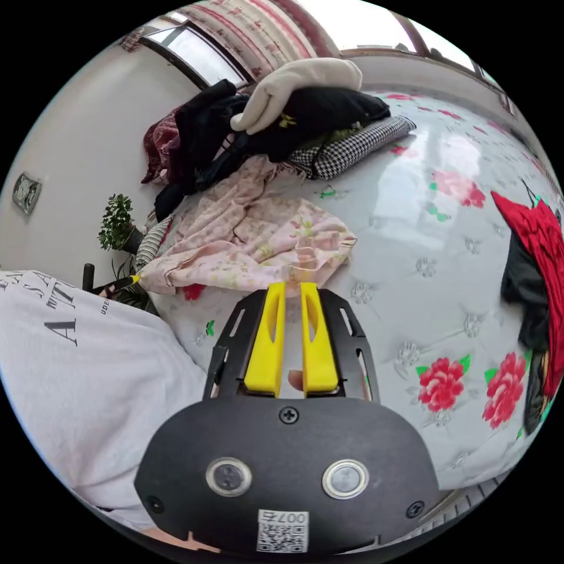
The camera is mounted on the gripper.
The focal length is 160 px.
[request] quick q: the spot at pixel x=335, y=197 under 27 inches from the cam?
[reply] yes
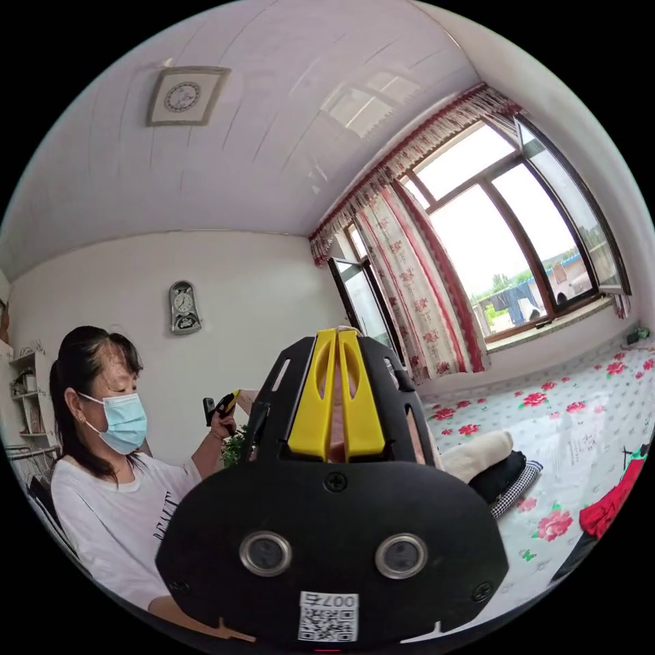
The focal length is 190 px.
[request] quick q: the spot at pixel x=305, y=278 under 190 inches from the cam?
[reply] yes
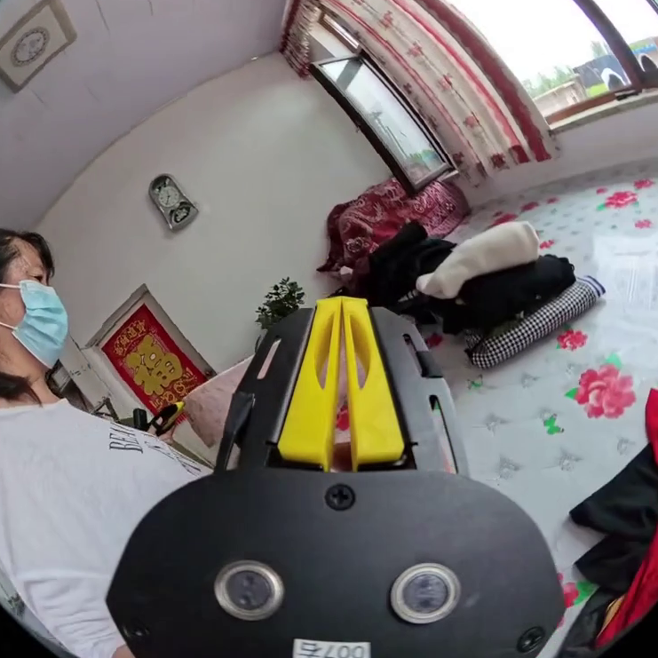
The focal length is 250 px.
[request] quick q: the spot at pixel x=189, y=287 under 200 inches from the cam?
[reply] yes
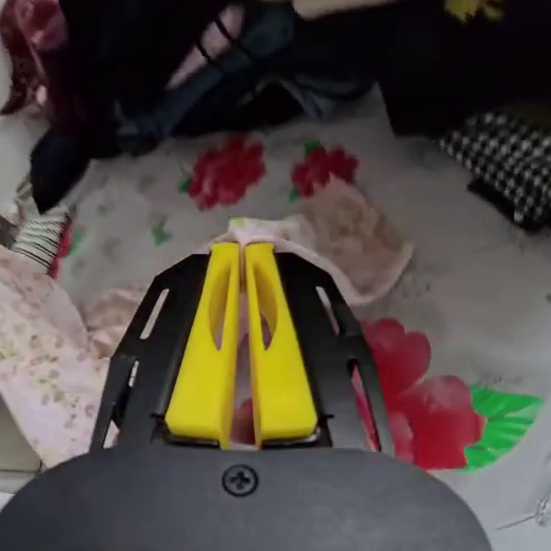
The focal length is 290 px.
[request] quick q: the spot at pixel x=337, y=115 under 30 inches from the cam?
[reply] yes
